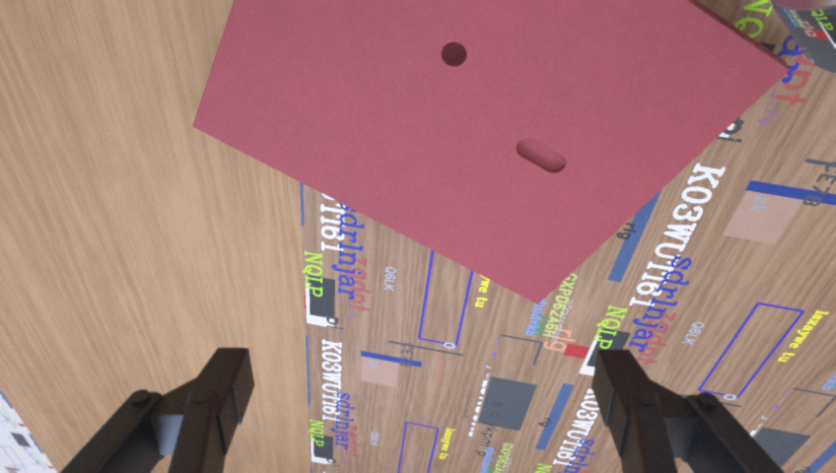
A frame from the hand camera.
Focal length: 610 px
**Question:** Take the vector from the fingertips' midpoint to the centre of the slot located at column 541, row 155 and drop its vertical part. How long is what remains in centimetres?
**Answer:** 3.5

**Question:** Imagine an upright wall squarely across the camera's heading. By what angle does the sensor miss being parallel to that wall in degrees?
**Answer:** 49

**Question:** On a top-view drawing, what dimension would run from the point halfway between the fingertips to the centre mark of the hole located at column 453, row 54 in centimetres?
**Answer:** 3.9

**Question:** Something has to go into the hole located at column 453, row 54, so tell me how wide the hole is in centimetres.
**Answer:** 1.0

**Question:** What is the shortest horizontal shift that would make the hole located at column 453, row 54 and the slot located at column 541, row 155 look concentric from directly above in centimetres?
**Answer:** 6.0

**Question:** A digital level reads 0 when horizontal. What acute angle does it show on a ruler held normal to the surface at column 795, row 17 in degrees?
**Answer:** 19

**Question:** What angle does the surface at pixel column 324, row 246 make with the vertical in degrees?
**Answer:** 90

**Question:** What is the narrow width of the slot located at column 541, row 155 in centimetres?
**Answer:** 1.1

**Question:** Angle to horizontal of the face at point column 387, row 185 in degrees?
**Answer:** 0

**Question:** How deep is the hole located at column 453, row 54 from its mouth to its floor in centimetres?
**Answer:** 0.7

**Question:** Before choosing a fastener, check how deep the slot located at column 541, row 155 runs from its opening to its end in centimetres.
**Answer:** 0.3

